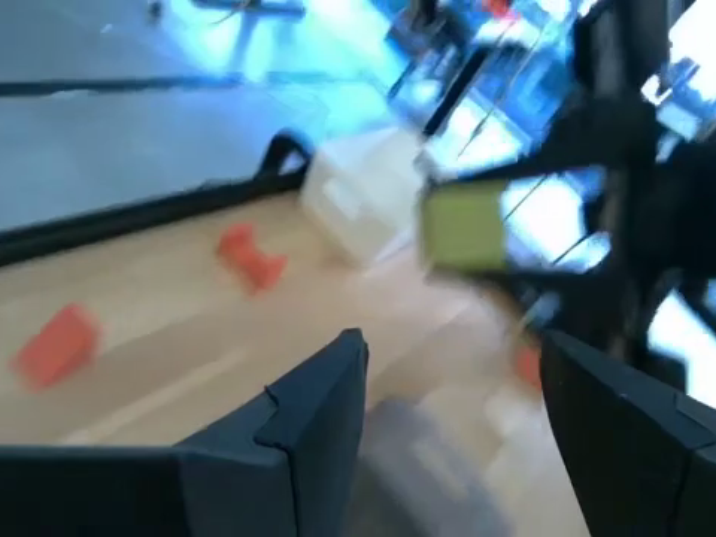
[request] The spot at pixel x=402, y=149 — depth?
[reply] Around 68.7 cm.
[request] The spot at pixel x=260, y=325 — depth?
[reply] Around 47.6 cm.
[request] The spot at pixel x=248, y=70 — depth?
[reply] Around 261.0 cm.
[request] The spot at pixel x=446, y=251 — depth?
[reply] Around 20.1 cm.
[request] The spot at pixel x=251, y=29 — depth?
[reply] Around 296.7 cm.
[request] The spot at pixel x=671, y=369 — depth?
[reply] Around 19.4 cm.
